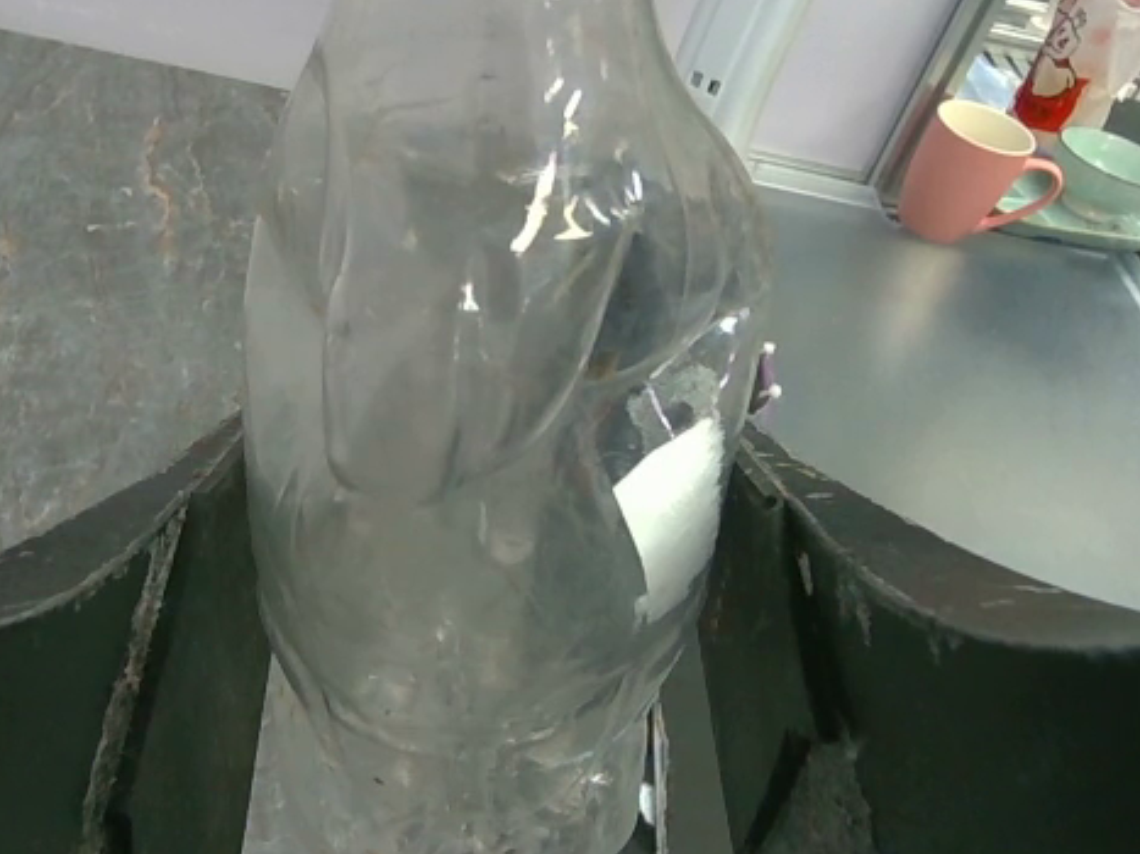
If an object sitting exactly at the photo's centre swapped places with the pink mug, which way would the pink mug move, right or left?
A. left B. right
A
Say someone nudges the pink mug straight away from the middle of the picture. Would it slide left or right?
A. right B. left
A
